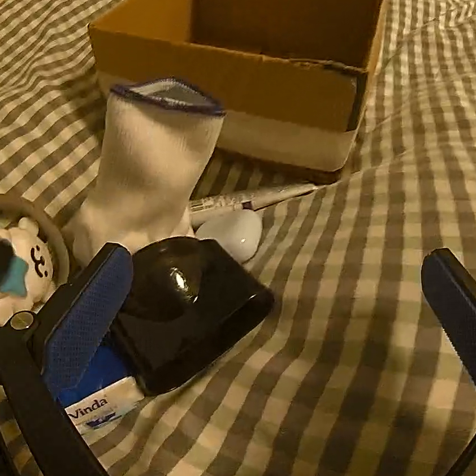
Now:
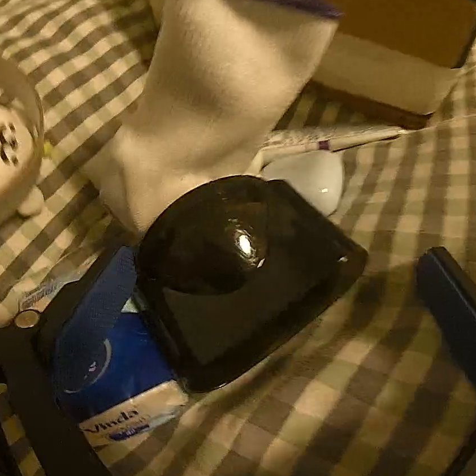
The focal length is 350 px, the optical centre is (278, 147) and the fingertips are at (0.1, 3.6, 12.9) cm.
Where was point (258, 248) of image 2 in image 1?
[193, 287]
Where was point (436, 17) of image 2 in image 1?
[323, 94]
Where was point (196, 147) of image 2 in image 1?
[135, 213]
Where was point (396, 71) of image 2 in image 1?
[303, 139]
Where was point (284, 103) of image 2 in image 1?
[191, 179]
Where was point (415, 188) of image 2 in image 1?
[313, 233]
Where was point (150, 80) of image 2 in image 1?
[101, 166]
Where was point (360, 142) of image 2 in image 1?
[277, 200]
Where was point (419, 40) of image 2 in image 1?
[313, 114]
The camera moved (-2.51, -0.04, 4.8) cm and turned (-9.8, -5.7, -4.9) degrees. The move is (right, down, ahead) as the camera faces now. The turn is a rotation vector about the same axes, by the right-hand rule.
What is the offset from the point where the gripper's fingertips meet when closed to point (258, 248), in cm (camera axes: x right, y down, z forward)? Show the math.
Same point in image 1: (193, 287)
Lens distortion: too large to triangulate
Depth ≈ 10.1 cm
Right of the camera = (x - centre x) × depth / focal length = (258 - 278) × 10.1 / 350 = -0.6 cm
Down from the camera = (y - centre y) × depth / focal length = (248 - 147) × 10.1 / 350 = 2.9 cm
Offset = (right, down, depth) - fingertips = (-0.6, 2.9, 10.1) - (0.1, 3.6, 12.9) = (-0.7, -0.7, -2.8) cm
Between the fingers? maybe
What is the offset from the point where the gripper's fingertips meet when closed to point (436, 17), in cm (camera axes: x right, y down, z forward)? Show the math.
Same point in image 1: (323, 94)
Lens distortion: too large to triangulate
Depth ≈ 15.1 cm
Right of the camera ≈ 7.8 cm
Down from the camera ≈ -6.4 cm
Offset = (right, down, depth) - fingertips = (7.8, -6.4, 15.1) - (0.1, 3.6, 12.9) = (7.7, -10.0, 2.2) cm
Between the fingers? no
